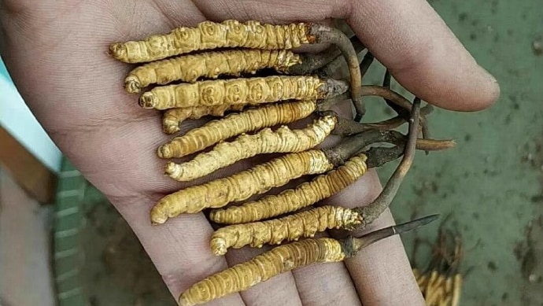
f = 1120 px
Edge to edge, the cordyceps specimen @ [267, 176] spans 7 mm.
Of the cordyceps specimen @ [267, 176] and the dried caterpillar @ [240, 91], the bigger one in real life is the cordyceps specimen.
Seen from the camera, the dried caterpillar @ [240, 91] lies at a depth of 317 mm.
The real-world width of the dried caterpillar @ [240, 91] is close to 7 mm.
The distance between the lens and the cordyceps specimen @ [267, 176] is 322 mm.
